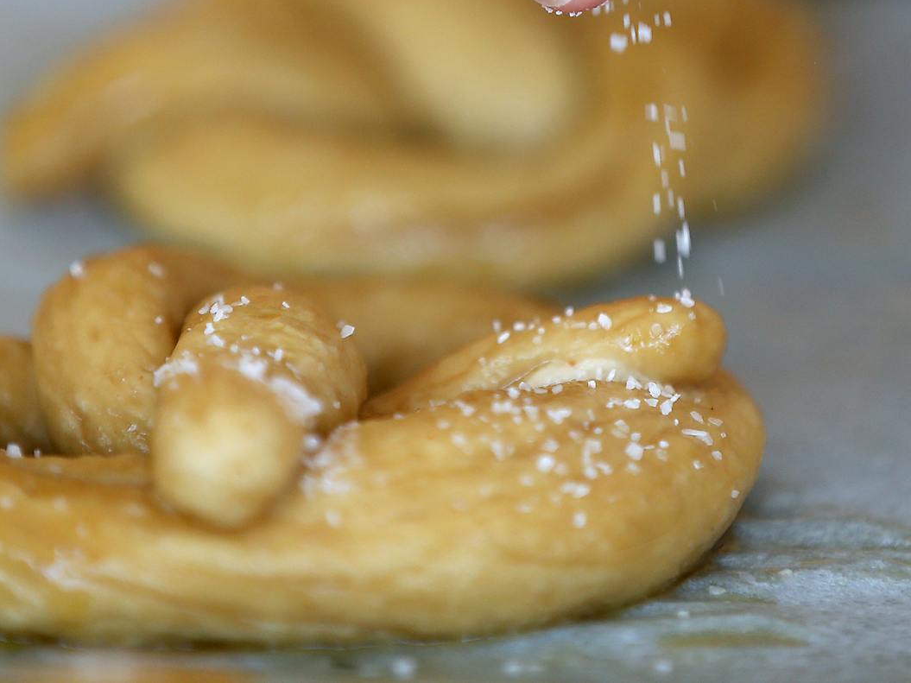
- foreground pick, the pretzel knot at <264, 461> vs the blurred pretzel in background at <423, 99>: the pretzel knot
